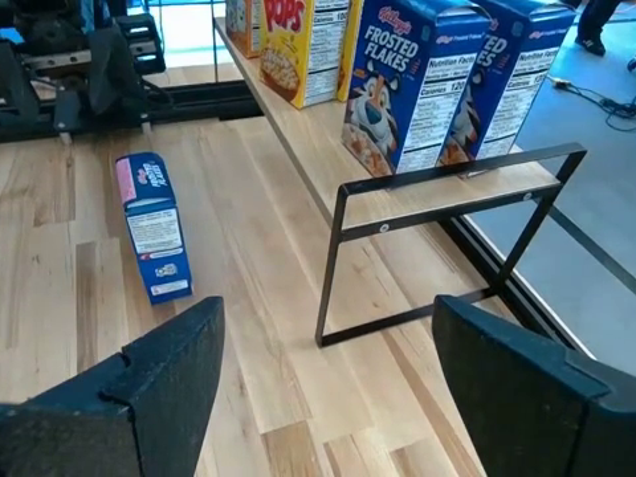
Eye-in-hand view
> Tell me how far the end effector's fingertips are from the orange box at (241, 35). [centimetres] Just the number.
43.4
> Is the black frame bar at (506, 286) left or right of the robot hand?
right
> Can you tell me how I should move the hand, sideways, vertically and forward or back, to get to the blue cereal box at (530, 21)? [centimetres]
13.0 to the right, 8.8 up, 18.8 forward
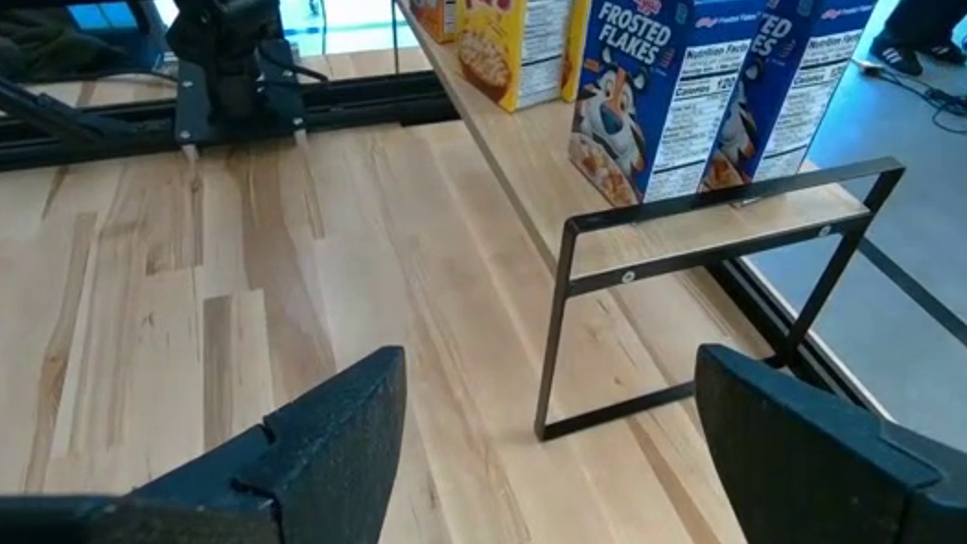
> Tell me how far the end effector's fingertips are from the black frame bar at (798, 354). [centimetres] Just the number.
39.5
> Is the blue cereal box at (680, 4) left or right of the robot hand?
right
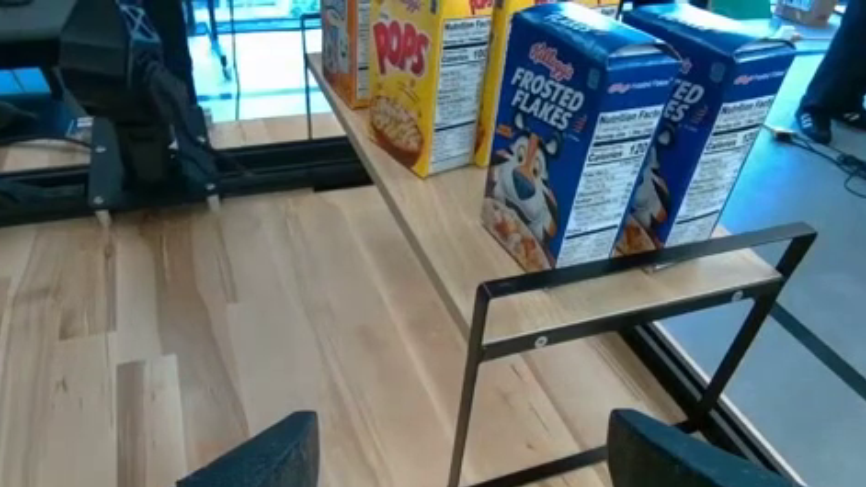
> Tell me how far the end effector's fingertips are from the blue cereal box at (589, 70). [centimetres] Just the number.
20.4
> Is the black frame bar at (710, 419) left or right of the robot hand?
right
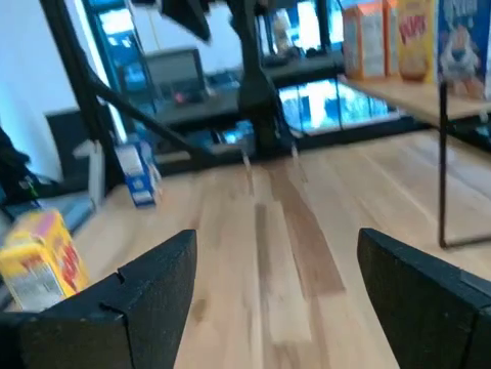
> Tell me how far the end effector's fingertips are from the blue cereal box at (483, 25). [centimetres] Just the number.
33.3
